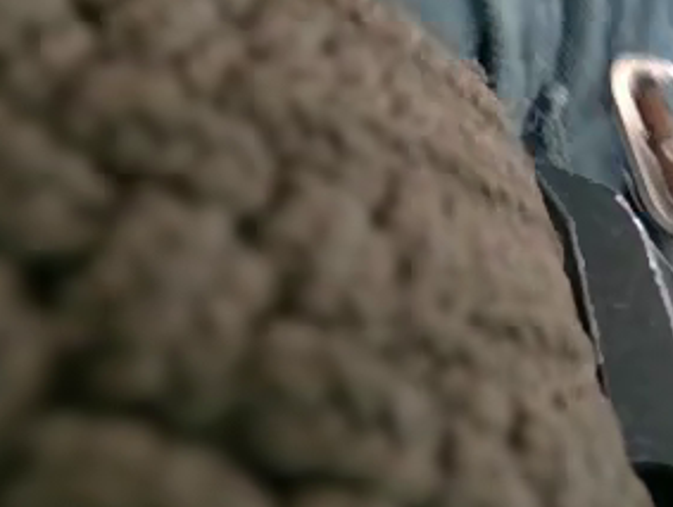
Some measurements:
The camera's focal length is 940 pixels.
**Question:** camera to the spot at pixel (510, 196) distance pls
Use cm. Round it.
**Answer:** Estimated at 7cm.

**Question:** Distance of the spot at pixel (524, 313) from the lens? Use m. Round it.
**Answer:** Depth: 0.06m.

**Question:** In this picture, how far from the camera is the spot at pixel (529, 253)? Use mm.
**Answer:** It's 65mm away.

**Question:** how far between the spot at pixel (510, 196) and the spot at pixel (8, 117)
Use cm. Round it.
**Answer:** Estimated: 3cm.

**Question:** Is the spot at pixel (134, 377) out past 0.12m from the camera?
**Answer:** no

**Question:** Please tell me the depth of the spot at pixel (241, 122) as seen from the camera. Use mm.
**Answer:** Looks like 56mm.

